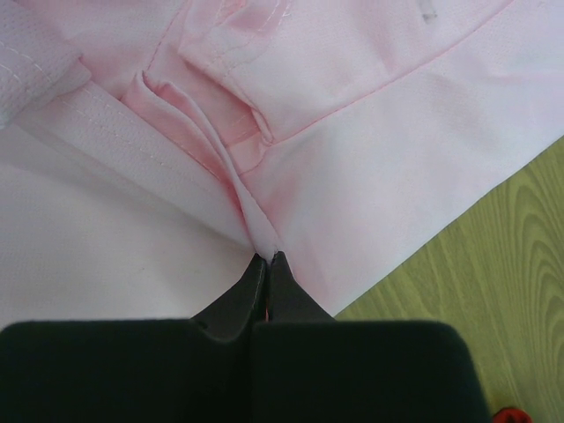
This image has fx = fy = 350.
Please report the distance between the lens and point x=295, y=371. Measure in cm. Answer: 3.0cm
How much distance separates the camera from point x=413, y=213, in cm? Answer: 18.8cm
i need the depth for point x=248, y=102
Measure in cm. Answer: 14.7cm
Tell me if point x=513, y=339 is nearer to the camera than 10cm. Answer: no
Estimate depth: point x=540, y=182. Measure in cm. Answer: 20.0cm
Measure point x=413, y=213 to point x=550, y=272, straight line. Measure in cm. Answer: 11.3cm
